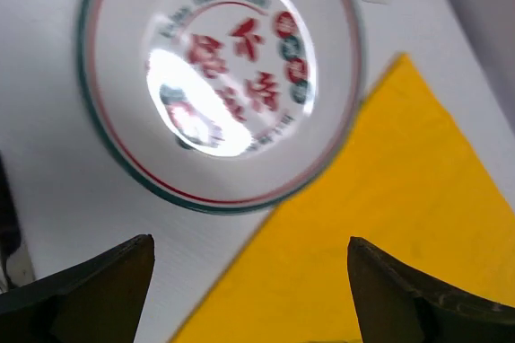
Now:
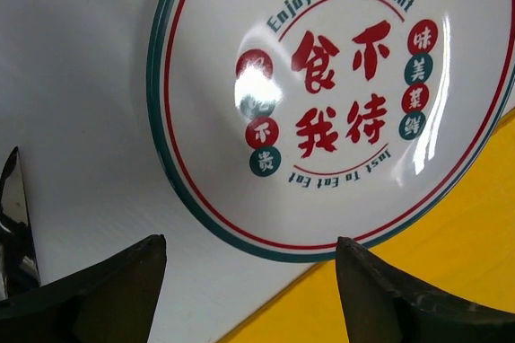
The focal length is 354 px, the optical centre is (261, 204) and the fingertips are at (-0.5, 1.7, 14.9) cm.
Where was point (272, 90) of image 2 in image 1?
[178, 80]
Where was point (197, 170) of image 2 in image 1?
[139, 151]
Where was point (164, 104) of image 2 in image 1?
[98, 105]
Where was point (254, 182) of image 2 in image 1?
[188, 155]
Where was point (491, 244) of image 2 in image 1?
[418, 187]
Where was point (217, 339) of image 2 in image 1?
[191, 307]
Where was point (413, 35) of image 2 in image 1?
[276, 24]
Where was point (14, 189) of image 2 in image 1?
[1, 198]
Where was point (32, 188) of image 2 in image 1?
[15, 189]
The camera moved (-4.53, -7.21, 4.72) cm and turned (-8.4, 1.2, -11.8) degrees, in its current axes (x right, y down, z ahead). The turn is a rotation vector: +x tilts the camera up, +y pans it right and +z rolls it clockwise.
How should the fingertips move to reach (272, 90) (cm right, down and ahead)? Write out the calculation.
Same point in image 1: (178, 80)
Lens distortion: small
Without the rotation = (178, 80) rotated by (8.4, -1.2, 11.8) degrees = (199, 1)
Disparity in y = 1 - 90 = -89 px
Pixels from centre = 1 - 204 = -203 px
Depth = (focal length * move down - pixels from centre * move ahead) / disparity = (354 * (-7.21) - (-203) * 4.72) / (-89) = (-2552.34 - (-958.16)) / (-89) = -1594.18 / (-89) = 17.9 cm
Right of the camera = (x - centre x) * depth / focal length = (272 - 261) * 17.9 / 354 = 0.6 cm
Down from the camera = (y - centre y) * depth / focal length = (90 - 204) * 17.9 / 354 = -5.8 cm
Offset = (right, down, depth) - fingertips = (0.6, -5.8, 17.9) - (-0.5, 1.7, 14.9) = (1.1, -7.5, 3.0) cm
Between the fingers? no
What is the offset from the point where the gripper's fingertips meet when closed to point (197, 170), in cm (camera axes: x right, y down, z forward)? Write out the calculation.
Same point in image 1: (139, 151)
Lens distortion: small
Without the rotation = (139, 151) rotated by (8.4, -1.2, 11.8) degrees = (145, 70)
Disparity in y = 70 - 170 = -100 px
Pixels from centre = 70 - 204 = -134 px
Depth = (focal length * move down - pixels from centre * move ahead) / disparity = (354 * (-7.21) - (-134) * 4.72) / (-100) = (-2552.34 - (-632.48)) / (-100) = -1919.86 / (-100) = 19.2 cm
Right of the camera = (x - centre x) * depth / focal length = (197 - 261) * 19.2 / 354 = -3.5 cm
Down from the camera = (y - centre y) * depth / focal length = (170 - 204) * 19.2 / 354 = -1.8 cm
Offset = (right, down, depth) - fingertips = (-3.5, -1.8, 19.2) - (-0.5, 1.7, 14.9) = (-3.0, -3.5, 4.3) cm
Between the fingers? no
